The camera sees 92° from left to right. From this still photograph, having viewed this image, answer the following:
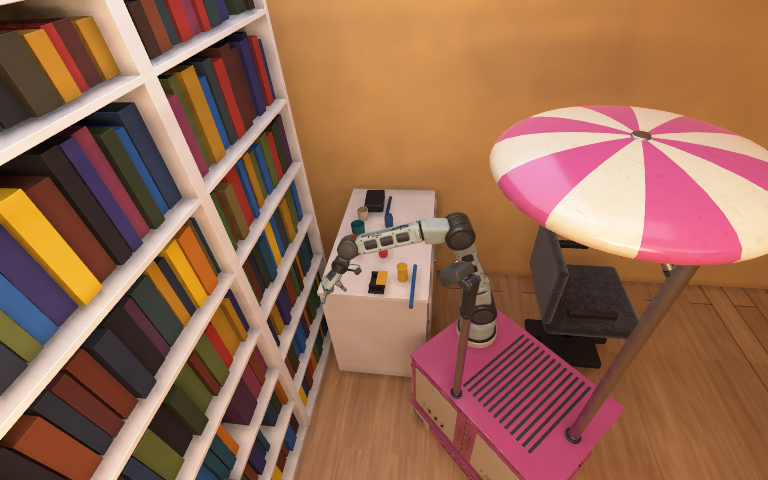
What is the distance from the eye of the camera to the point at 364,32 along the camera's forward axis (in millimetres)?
1916

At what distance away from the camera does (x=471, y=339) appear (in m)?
1.740

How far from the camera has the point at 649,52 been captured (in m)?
1.802

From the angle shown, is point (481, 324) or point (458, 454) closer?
point (481, 324)

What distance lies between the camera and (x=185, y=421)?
111.2 cm

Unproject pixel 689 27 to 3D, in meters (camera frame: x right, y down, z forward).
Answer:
(1.406, -0.978, 1.715)

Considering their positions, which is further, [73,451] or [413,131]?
[413,131]

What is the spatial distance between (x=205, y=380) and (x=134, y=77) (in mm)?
899

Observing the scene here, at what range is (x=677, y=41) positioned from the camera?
5.764ft

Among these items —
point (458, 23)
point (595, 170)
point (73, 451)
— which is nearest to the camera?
point (595, 170)

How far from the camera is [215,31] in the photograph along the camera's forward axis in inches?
45.29

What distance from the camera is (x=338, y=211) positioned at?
272.7cm

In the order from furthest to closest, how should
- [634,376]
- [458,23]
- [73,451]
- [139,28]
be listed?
1. [634,376]
2. [458,23]
3. [139,28]
4. [73,451]

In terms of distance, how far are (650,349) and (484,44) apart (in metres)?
2.110

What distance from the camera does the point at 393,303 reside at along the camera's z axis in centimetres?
186.0

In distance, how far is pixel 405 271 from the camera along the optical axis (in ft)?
6.066

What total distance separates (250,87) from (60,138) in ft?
2.589

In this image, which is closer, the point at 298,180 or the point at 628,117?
the point at 628,117

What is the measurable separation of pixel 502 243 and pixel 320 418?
5.532 ft

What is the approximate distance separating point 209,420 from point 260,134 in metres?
1.065

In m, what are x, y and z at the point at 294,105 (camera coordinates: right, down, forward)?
(-0.536, -0.805, 2.231)

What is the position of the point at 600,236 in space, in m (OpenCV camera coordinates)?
(0.378, -0.006, 0.651)

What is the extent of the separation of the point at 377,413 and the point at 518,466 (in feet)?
3.187
